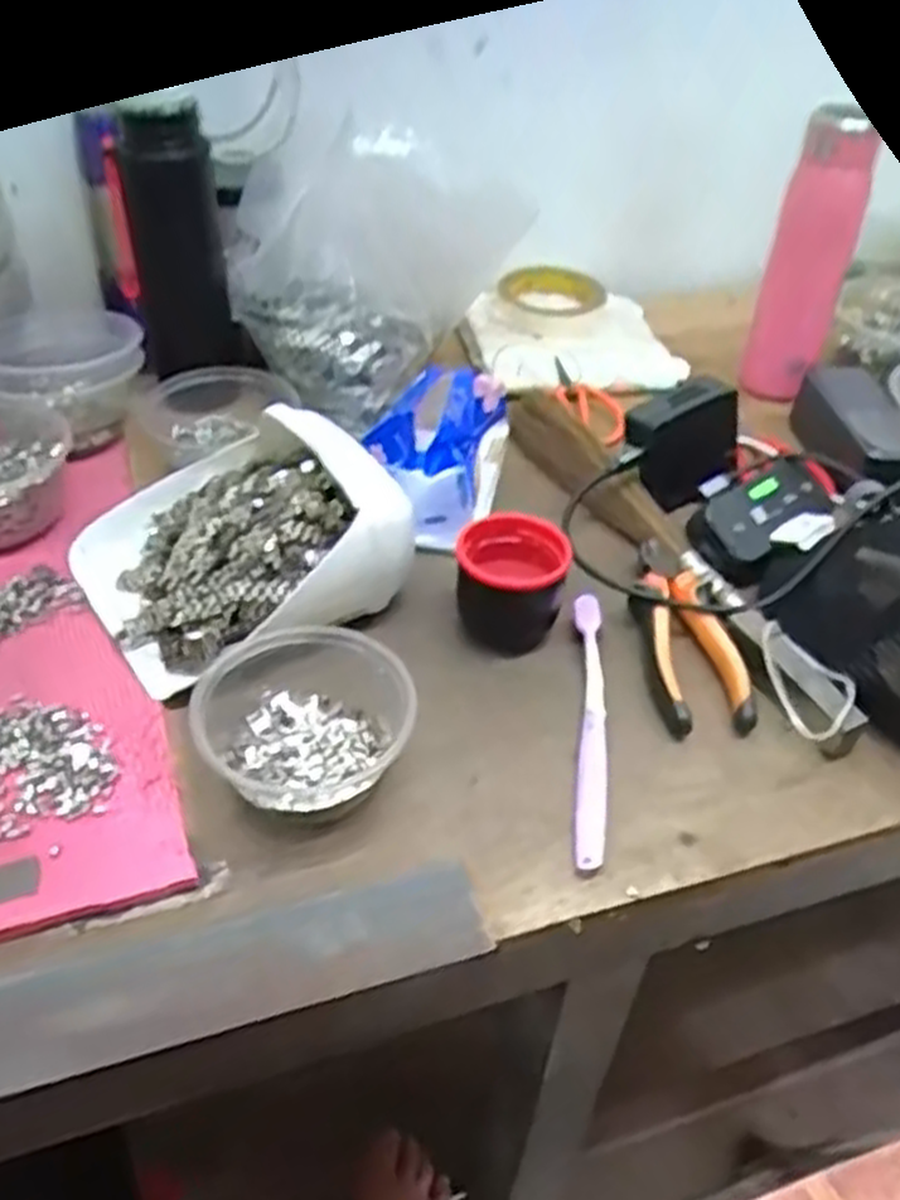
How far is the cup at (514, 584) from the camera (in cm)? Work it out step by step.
Opposite edges: (513, 512), (513, 657)
Actual size across the view ≈ 8.7 cm
Size in the image = 657 − 512 = 145 px
Focal length ≈ 950 px
Depth = focal length × actual size / size in the image = 950 × 8.7 / 145 = 57.0 cm
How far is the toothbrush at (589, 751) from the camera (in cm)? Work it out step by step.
Opposite edges: (591, 594), (589, 874)
Actual size across the view ≈ 15.3 cm
Size in the image = √((591 − 589)² + (874 − 594)²) = 280 px
Depth = focal length × actual size / size in the image = 950 × 15.3 / 280 = 51.9 cm
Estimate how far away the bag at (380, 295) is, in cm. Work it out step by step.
Opposite edges: (490, 183), (310, 409)
Actual size across the view ≈ 22.8 cm
Size in the image = √((490 − 310)² + (409 − 183)²) = 289 px
Depth = focal length × actual size / size in the image = 950 × 22.8 / 289 = 74.9 cm
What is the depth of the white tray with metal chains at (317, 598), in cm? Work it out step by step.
Opposite edges: (122, 653), (393, 478)
Actual size across the view ≈ 19.2 cm
Size in the image = √((393 − 122)² + (653 − 478)²) = 323 px
Depth = focal length × actual size / size in the image = 950 × 19.2 / 323 = 56.5 cm
